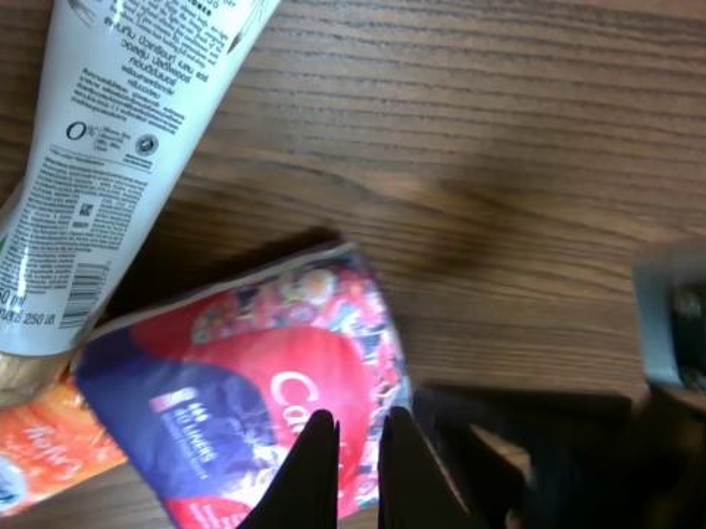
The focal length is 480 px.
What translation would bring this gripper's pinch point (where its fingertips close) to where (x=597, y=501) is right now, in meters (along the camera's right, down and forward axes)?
(0.074, 0.036, 0.045)

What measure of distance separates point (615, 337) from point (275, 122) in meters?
0.245

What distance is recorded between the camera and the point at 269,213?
8.39 inches

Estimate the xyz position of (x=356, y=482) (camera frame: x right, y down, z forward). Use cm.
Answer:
(0.2, 9.4, 20.6)

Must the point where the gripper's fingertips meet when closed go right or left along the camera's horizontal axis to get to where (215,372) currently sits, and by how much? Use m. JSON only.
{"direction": "left", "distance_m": 0.049}

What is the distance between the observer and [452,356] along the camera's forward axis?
27.4 centimetres

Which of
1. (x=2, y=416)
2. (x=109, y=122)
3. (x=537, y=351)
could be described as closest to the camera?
(x=109, y=122)

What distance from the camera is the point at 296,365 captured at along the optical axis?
180 millimetres

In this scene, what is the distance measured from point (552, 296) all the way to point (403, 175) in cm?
11.9

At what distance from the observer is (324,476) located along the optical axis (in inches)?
2.73

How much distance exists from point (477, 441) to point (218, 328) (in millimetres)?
114

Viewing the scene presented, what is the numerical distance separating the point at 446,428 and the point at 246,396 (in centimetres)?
8.1

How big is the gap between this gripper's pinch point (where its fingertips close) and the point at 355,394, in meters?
0.099

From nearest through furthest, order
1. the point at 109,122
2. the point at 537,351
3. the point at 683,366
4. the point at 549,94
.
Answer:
the point at 683,366, the point at 109,122, the point at 549,94, the point at 537,351

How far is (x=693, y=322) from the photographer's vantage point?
0.397 ft

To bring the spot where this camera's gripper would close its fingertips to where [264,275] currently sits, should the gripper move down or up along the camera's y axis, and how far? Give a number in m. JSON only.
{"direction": "up", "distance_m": 0.030}

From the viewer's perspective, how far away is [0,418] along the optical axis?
0.192 metres

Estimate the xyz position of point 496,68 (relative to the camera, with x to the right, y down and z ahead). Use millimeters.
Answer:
(63, -86, 209)

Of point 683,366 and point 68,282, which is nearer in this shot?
point 683,366

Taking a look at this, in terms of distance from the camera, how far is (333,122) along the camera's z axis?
0.203m

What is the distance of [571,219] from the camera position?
0.252m

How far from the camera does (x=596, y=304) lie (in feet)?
0.928

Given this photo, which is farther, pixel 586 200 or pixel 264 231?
pixel 586 200

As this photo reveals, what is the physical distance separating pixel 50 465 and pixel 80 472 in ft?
0.041

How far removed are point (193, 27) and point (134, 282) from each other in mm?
114

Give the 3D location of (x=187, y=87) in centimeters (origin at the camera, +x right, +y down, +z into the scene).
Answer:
(-5.5, -5.9, 15.7)

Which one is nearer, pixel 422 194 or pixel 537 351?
pixel 422 194
